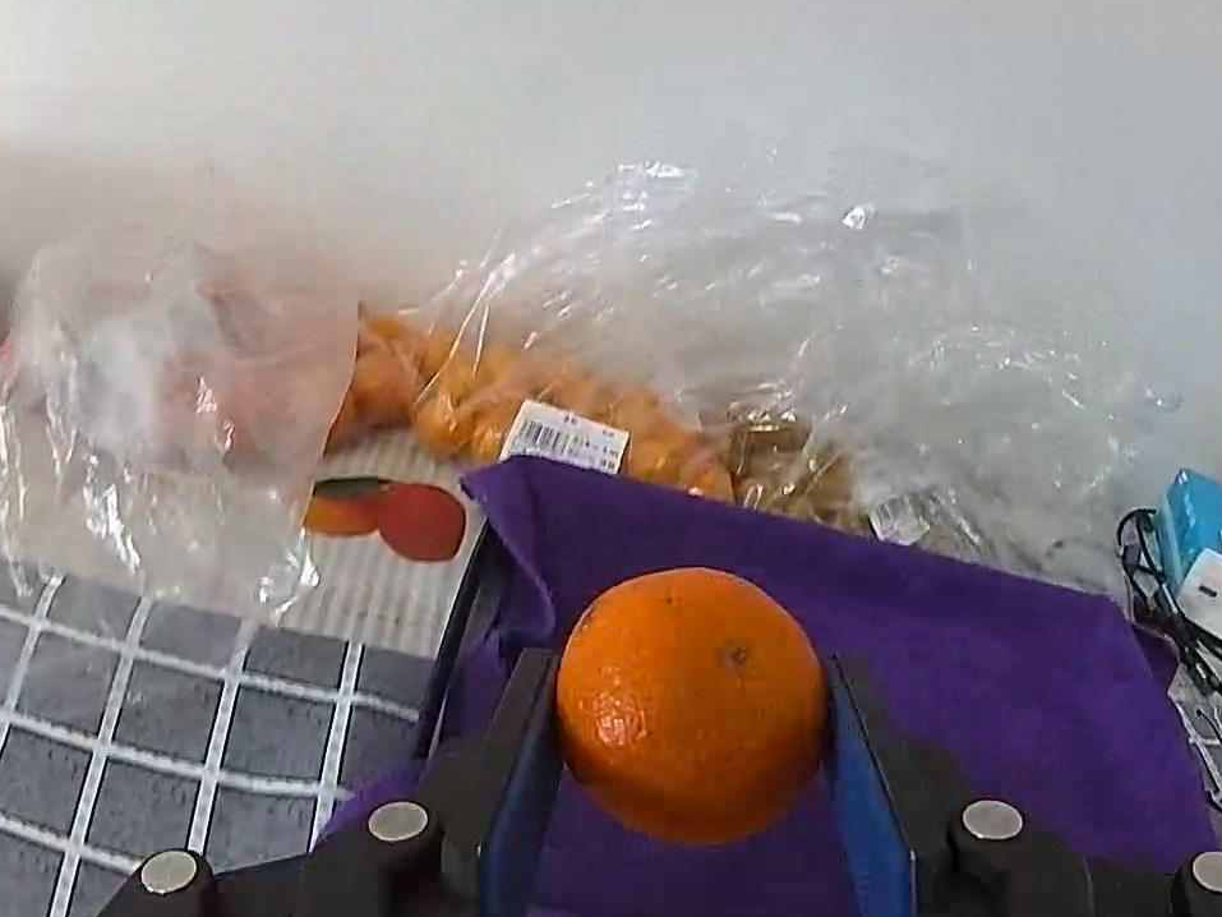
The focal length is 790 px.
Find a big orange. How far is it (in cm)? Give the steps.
Pixel: (687, 682)
Endpoints: (557, 706), (825, 706)
Apparent size = 825 - 557 = 268 px
Real size ~ 3.7 cm
Distance = focal length * real size / apparent size = 790 * 3.7 / 268 = 10.9 cm
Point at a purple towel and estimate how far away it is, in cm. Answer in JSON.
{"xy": [1034, 682], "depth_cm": 37.0}
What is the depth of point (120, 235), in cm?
29.3
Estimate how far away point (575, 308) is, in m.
0.399
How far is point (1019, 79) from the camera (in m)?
0.401
